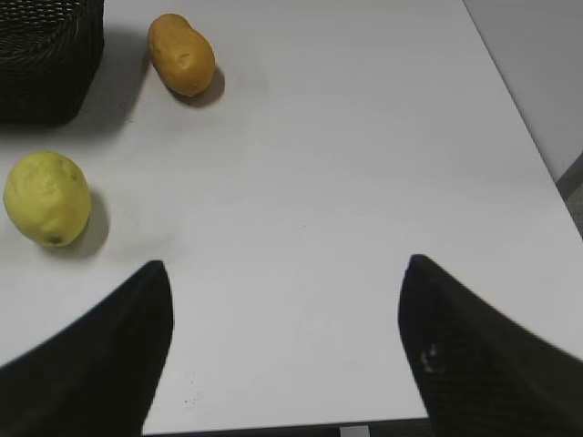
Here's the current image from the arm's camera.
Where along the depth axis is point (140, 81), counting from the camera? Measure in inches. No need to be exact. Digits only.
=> 21
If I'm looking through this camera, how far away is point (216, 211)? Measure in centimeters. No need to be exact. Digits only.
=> 43
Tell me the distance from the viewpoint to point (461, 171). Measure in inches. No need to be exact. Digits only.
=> 18
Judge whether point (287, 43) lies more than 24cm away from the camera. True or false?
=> true
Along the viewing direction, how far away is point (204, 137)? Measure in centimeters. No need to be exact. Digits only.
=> 49
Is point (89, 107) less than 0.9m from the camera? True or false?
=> true
